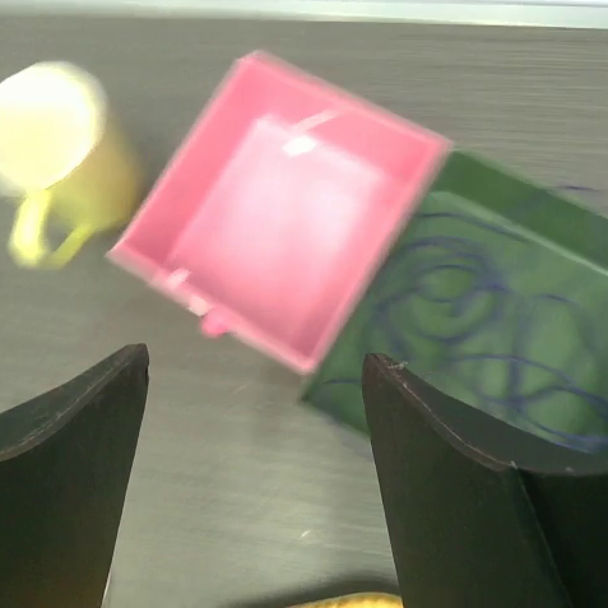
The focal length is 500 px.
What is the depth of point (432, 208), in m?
0.372
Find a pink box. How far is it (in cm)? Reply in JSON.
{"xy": [267, 226], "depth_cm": 38.4}
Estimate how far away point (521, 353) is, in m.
0.343
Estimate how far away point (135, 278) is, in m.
0.392
